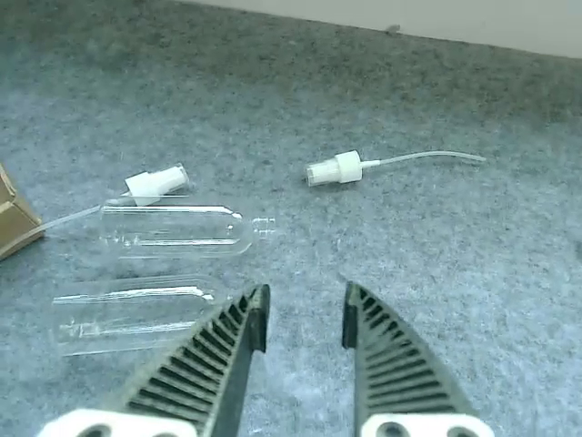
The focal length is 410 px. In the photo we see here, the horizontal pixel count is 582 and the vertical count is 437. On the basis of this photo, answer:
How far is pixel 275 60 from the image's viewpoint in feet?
1.250

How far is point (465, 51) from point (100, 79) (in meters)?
0.337

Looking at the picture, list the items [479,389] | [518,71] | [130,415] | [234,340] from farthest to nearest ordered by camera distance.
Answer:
[518,71]
[479,389]
[234,340]
[130,415]

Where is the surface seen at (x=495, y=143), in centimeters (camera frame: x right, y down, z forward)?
(16.0, -6.3, 34.0)

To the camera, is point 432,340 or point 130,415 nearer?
point 130,415

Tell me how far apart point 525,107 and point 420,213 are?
15.2 cm

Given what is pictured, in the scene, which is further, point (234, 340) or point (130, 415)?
point (234, 340)

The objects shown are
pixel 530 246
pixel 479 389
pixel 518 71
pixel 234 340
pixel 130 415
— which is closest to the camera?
pixel 130 415

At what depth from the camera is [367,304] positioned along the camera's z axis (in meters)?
0.119

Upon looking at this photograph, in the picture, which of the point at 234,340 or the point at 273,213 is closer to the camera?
the point at 234,340

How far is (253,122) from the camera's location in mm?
344

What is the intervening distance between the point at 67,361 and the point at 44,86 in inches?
9.60

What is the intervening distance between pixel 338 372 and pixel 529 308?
0.134 metres

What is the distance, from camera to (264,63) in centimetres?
37.9

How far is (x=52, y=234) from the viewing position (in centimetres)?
28.6

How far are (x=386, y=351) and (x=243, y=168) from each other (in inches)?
9.51

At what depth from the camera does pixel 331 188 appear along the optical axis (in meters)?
0.313

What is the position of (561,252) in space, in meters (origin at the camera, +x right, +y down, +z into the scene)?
(0.184, 0.024, 0.291)

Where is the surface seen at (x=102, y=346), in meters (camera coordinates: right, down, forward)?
(-0.121, 0.077, 0.250)

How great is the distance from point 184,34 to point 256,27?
7.0 cm

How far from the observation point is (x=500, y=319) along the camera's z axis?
26.6cm

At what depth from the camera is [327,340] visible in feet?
0.838

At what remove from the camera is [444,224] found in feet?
0.984
